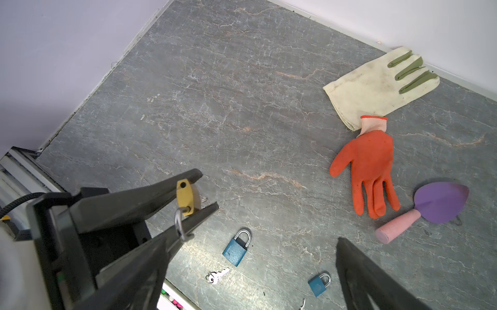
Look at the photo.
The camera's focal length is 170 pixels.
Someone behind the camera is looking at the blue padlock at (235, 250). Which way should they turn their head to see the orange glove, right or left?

right

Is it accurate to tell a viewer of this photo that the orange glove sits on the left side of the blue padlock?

no

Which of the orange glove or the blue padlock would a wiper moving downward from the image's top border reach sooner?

the orange glove

